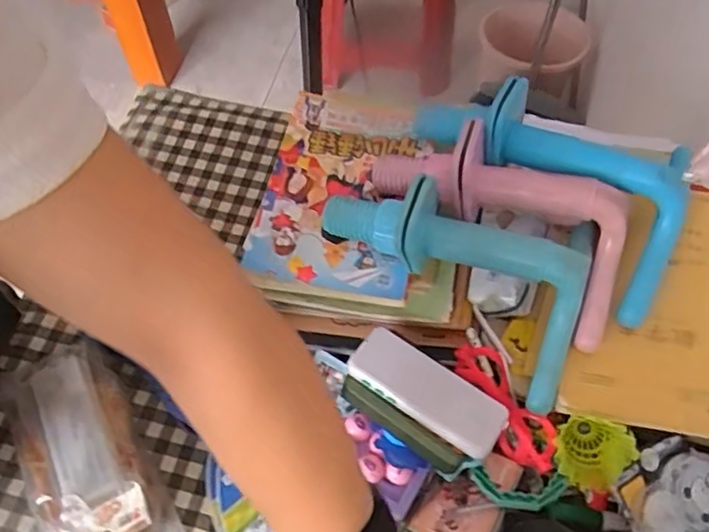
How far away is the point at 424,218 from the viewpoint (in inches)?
19.84

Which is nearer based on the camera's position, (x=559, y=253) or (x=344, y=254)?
(x=559, y=253)

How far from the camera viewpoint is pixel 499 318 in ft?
1.845

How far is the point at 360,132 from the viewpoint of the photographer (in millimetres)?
608

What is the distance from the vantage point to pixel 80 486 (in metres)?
0.503

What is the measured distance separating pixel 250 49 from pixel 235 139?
126.7 cm

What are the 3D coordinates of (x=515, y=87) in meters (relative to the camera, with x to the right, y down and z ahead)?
(0.138, -0.153, 0.539)

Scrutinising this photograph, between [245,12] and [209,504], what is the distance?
1.673m

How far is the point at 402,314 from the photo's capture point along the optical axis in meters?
0.547

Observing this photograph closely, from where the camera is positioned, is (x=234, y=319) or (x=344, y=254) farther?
(x=344, y=254)

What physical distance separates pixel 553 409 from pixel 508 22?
124.2 cm

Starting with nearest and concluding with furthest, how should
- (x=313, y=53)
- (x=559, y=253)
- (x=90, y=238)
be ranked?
(x=90, y=238)
(x=559, y=253)
(x=313, y=53)

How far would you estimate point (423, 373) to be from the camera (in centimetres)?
51.4

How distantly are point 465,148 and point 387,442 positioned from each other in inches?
9.94

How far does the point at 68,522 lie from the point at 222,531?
12.2 centimetres

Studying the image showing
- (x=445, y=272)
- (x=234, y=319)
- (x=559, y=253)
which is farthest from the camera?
(x=445, y=272)

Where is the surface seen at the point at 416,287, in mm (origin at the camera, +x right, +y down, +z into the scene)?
(55, 19, 558)

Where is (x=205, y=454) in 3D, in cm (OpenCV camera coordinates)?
(-13.3, 16.9, 56.2)

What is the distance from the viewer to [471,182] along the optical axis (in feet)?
1.706

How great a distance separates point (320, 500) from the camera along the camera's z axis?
11.71 inches

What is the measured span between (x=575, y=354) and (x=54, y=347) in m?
0.482

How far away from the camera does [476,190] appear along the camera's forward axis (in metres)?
0.522

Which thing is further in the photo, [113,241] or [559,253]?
[559,253]
